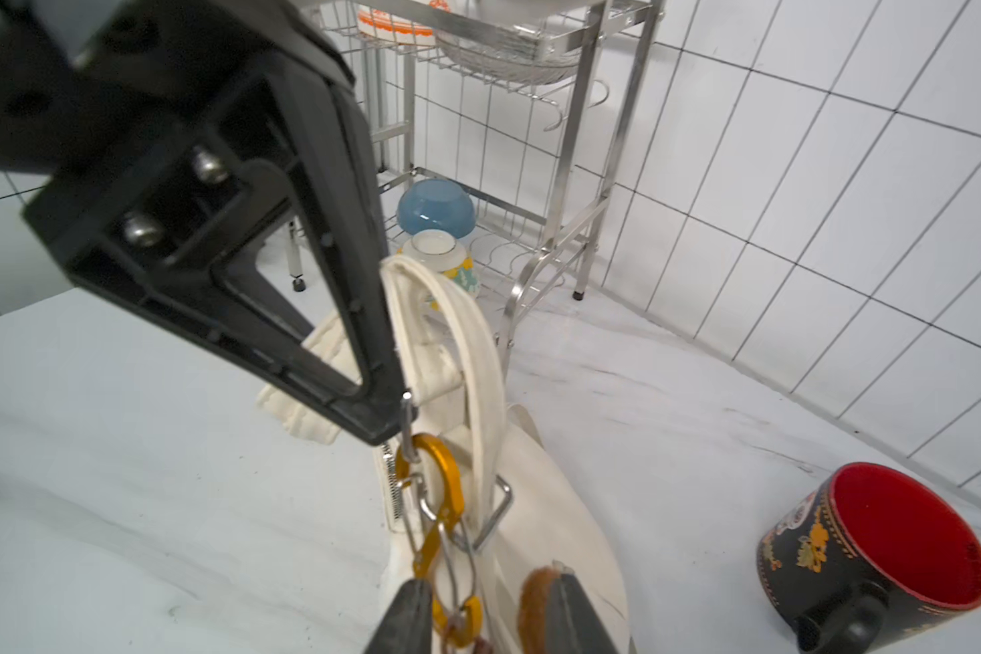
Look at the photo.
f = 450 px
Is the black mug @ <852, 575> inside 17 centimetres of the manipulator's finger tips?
No
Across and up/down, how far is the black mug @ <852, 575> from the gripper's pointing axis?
Right 25.6 centimetres / down 19.1 centimetres
